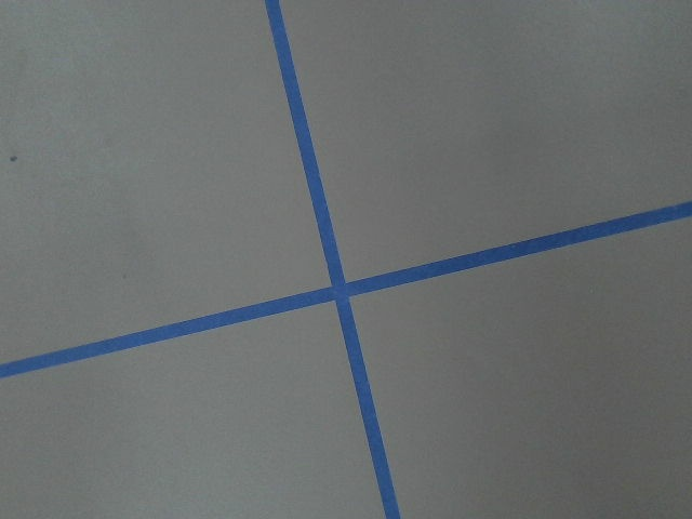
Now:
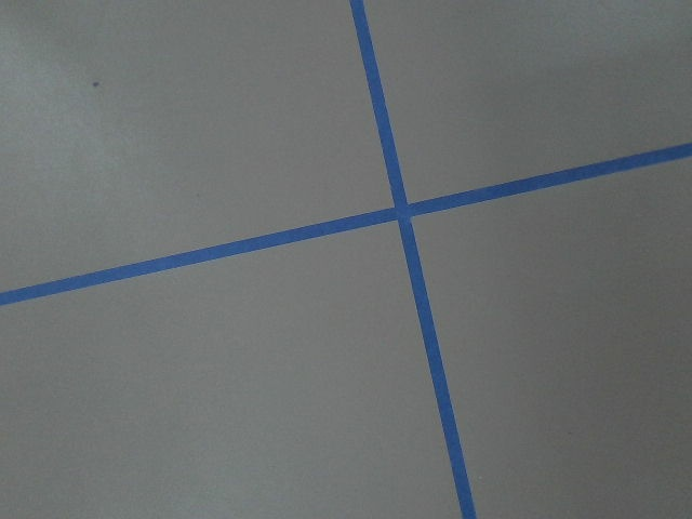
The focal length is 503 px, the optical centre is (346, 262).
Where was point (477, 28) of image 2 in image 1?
[415, 93]
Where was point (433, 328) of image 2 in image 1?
[374, 413]
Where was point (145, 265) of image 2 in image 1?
[71, 351]
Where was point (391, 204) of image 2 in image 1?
[329, 284]
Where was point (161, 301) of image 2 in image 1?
[90, 389]
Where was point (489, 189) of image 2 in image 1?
[430, 266]
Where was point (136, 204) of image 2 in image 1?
[60, 287]
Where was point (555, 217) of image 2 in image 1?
[500, 295]
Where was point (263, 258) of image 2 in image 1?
[195, 343]
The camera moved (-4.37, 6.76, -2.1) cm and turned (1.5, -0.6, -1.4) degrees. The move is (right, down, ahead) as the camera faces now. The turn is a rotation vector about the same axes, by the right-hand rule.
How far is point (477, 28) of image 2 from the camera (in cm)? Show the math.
Match in image 1: (415, 93)
Lens distortion: small
With the camera's turn undone = (415, 93) rotated by (-1.5, 0.6, 1.4) degrees = (424, 109)
Shift in y = 109 - 28 = 81 px
Pixels from centre = 109 - 262 = -153 px
Depth = (focal length × move down - pixels from centre × move ahead) / shift = (503 × 6.76 - (-153) × (-2.1)) / 81 = (3400.28 - 321.3) / 81 = 3078.98 / 81 = 38.0 cm
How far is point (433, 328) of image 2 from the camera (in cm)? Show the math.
Match in image 1: (374, 413)
Lens distortion: small
With the camera's turn undone = (374, 413) rotated by (-1.5, 0.6, 1.4) degrees = (376, 428)
Shift in y = 428 - 328 = 100 px
Pixels from centre = 428 - 262 = 166 px
Depth = (focal length × move down - pixels from centre × move ahead) / shift = (503 × 6.76 - 166 × (-2.1)) / 100 = (3400.28 - (-348.6)) / 100 = 3748.88 / 100 = 37.5 cm
